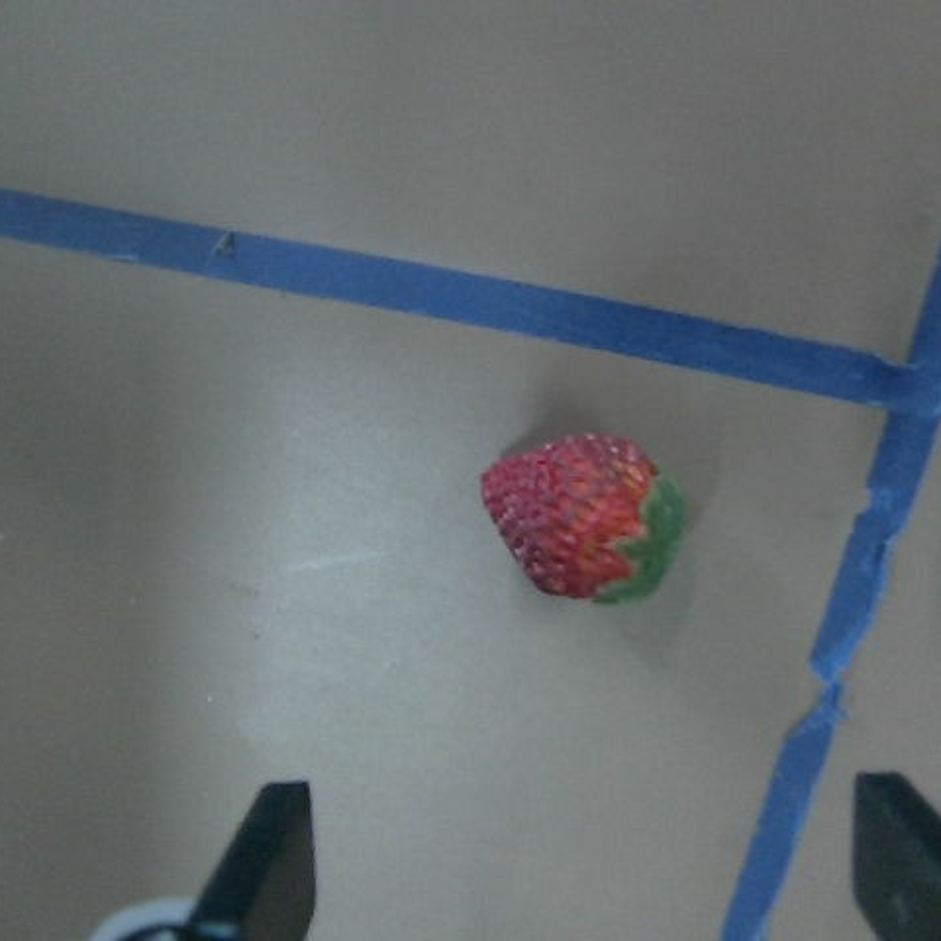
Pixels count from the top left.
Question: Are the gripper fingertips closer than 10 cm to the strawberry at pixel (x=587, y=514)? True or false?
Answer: true

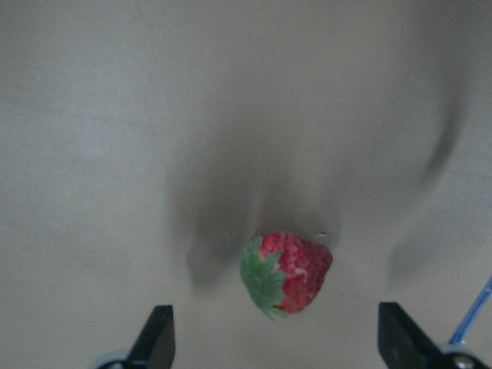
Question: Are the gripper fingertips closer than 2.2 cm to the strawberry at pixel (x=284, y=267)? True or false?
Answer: false

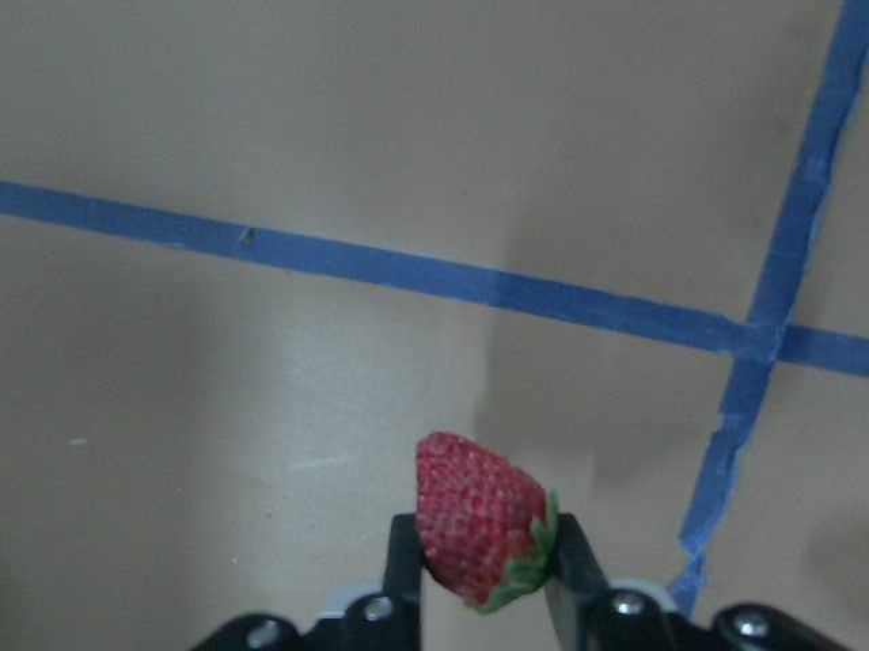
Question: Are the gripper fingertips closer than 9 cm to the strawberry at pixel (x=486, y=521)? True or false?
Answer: true

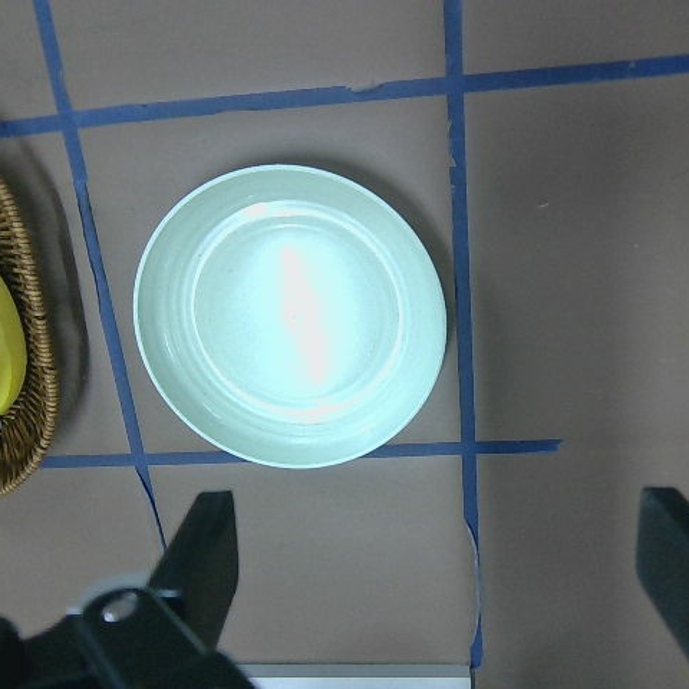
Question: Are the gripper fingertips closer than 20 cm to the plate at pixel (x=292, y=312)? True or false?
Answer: false

